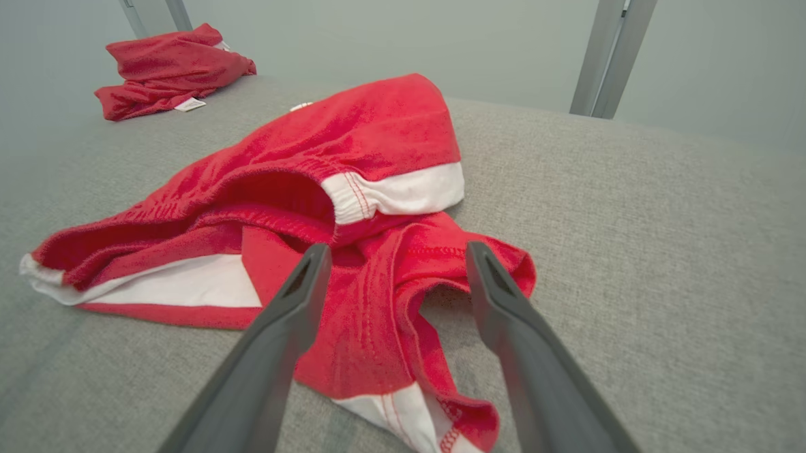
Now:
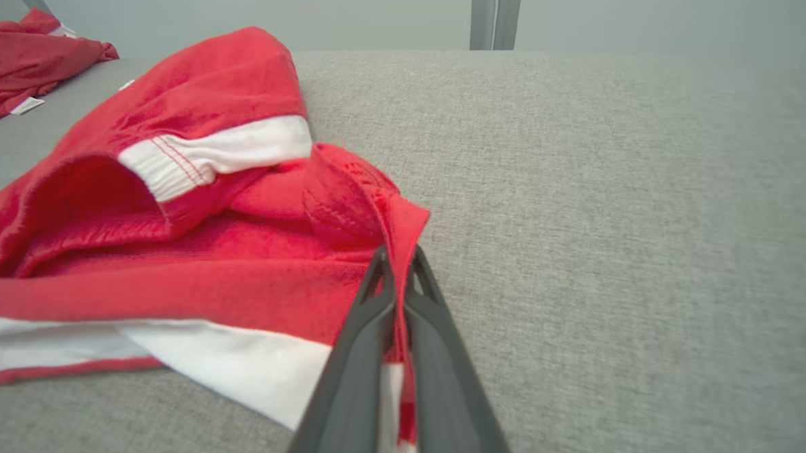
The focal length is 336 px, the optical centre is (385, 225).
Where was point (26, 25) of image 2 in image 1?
[200, 36]
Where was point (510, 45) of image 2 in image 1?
[611, 112]
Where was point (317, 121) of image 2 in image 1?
[470, 167]
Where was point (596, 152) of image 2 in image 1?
[747, 241]
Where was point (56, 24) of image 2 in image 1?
[219, 38]
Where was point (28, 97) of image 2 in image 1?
[191, 98]
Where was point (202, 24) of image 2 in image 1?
[319, 53]
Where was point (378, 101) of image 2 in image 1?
[525, 156]
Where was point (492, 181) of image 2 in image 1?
[652, 251]
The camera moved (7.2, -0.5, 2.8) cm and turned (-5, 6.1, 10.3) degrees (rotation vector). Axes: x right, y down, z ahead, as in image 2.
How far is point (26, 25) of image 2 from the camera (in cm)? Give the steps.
Same point in image 1: (200, 36)
Lens distortion: too large to triangulate
Depth by eye ≈ 34.6 cm
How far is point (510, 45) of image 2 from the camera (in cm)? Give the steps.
Same point in image 1: (611, 112)
Lens distortion: small
Corrected for the turn = (611, 112) rotated by (5, -6.1, -10.3) degrees = (545, 51)
Shift in x = 545 − 510 = 35 px
Pixels from centre = 545 − 385 = 160 px
Depth = (focal length × move right − pixels from centre × move ahead) ÷ shift = (336 × 7.2 − 160 × 2.8) ÷ 35 = (2419.2 − 448) ÷ 35 = 1971.2 ÷ 35 = 56.3 cm
